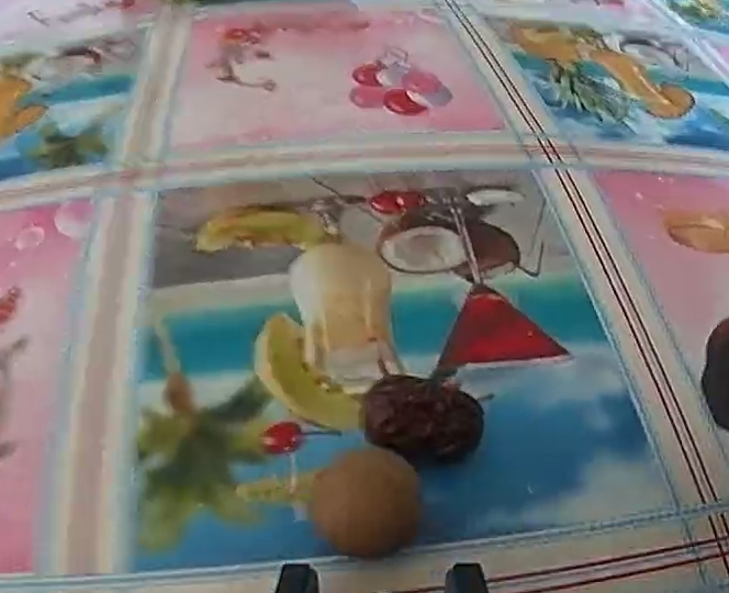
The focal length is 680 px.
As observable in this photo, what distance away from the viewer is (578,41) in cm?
31.9

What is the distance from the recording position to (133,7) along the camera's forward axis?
33.5cm

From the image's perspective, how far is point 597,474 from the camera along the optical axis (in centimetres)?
14.5

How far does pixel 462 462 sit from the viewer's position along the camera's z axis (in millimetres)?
147

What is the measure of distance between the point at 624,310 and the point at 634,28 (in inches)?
9.52

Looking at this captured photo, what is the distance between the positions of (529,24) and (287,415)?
0.873ft

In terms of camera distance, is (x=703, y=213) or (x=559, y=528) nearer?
(x=559, y=528)

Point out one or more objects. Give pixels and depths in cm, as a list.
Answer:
- brown longan (368,500): 12.2 cm

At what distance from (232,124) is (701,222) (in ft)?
0.56

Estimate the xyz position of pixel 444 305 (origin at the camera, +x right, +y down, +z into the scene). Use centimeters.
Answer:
(2.1, 0.2, 18.0)

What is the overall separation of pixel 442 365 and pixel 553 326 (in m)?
0.03

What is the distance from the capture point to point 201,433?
150 mm

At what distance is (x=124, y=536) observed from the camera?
0.13 m

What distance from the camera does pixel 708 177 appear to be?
0.24 m

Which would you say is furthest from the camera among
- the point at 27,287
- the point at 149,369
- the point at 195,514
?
the point at 27,287

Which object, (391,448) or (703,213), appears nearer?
(391,448)

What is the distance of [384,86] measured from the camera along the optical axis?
10.42 inches

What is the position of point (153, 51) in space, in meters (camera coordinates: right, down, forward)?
(-0.097, -0.118, 0.291)
